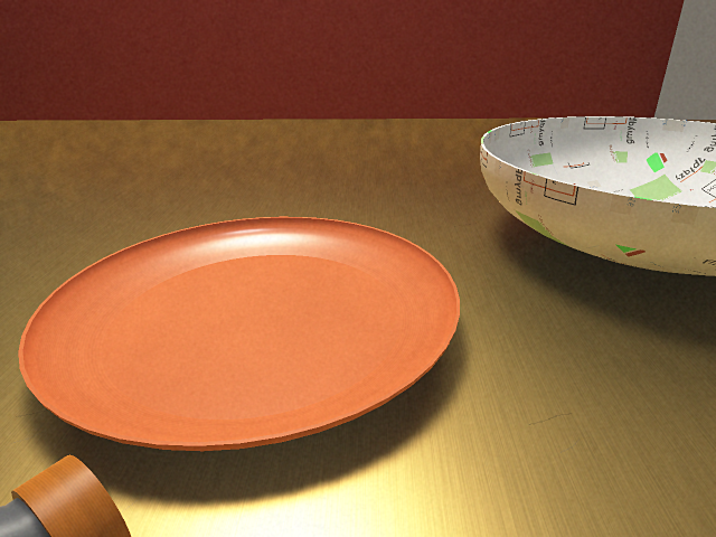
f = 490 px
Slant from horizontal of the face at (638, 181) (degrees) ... 28
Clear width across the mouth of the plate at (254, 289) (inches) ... 7.9
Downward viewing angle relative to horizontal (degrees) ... 27
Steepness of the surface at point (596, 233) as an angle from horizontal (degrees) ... 63
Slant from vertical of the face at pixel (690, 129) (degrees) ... 3
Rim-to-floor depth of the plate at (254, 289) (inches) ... 0.6
